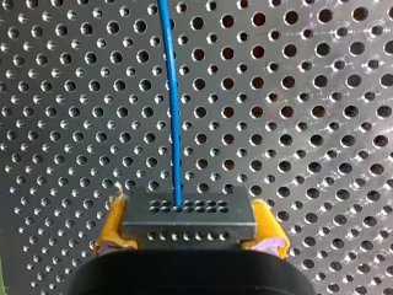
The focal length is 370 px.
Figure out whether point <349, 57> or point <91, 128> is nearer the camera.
Point <349, 57>
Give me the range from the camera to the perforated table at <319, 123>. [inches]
Roughly 10.1 inches
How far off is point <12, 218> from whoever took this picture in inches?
Roughly 13.1 inches
